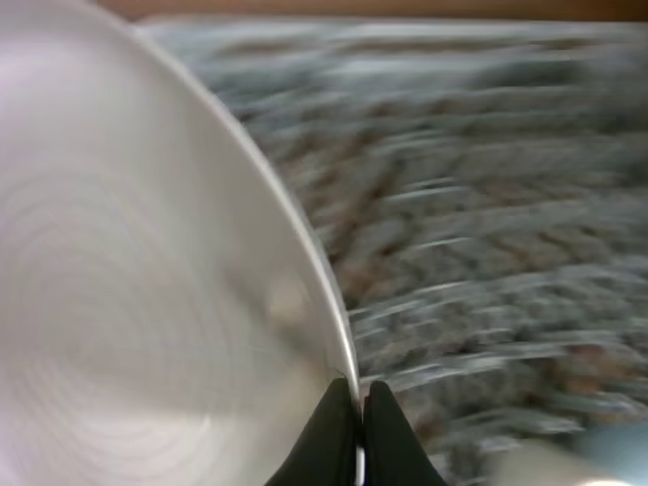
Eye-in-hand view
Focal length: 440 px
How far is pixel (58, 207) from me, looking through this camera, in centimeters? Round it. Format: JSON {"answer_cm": 11}
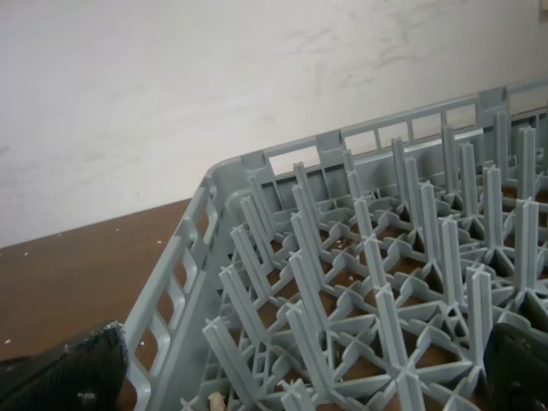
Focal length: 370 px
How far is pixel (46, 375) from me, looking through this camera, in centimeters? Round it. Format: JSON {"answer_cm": 7}
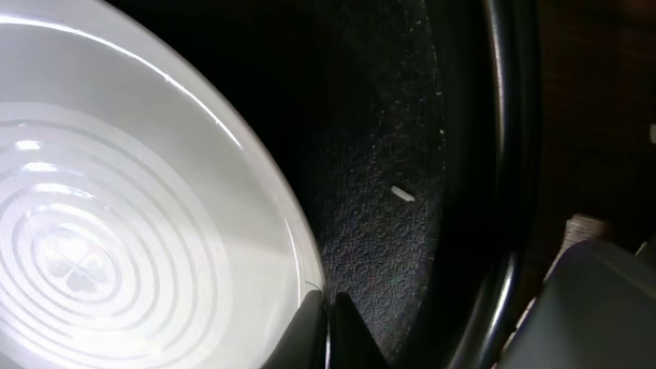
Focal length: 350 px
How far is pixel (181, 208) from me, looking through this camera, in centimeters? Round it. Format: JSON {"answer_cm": 11}
